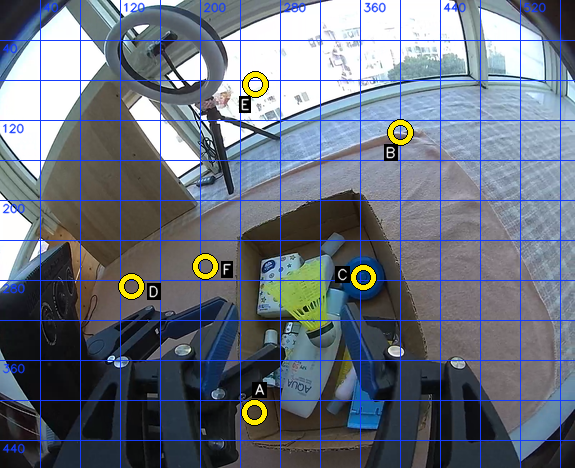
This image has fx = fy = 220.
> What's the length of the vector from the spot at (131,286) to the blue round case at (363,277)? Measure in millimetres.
567 mm.
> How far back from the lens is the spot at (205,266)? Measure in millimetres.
388 mm.
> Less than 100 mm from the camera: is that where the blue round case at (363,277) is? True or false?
False.
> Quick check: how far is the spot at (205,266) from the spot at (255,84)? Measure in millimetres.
456 mm.
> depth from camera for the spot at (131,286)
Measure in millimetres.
483 mm.
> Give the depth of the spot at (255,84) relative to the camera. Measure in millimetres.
441 mm.
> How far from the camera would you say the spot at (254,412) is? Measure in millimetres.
177 mm.
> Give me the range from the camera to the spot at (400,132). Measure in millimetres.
349 mm.
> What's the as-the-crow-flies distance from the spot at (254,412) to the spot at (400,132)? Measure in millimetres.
496 mm.
